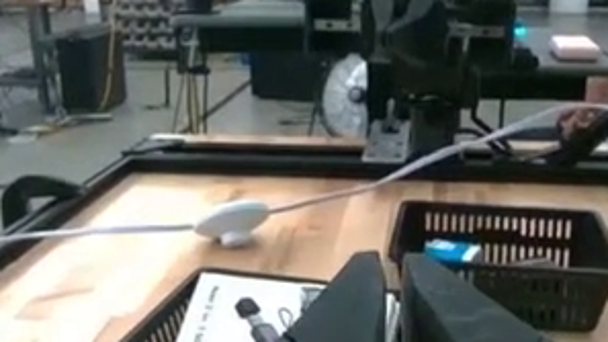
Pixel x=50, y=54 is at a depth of 3768 millimeters.
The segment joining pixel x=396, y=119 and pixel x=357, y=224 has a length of 150 millimeters.
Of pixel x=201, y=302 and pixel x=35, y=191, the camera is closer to pixel x=201, y=302.
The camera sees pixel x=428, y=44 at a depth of 556 millimeters.
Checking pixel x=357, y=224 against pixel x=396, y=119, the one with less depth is pixel x=357, y=224.
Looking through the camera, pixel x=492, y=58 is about 588 millimeters away.
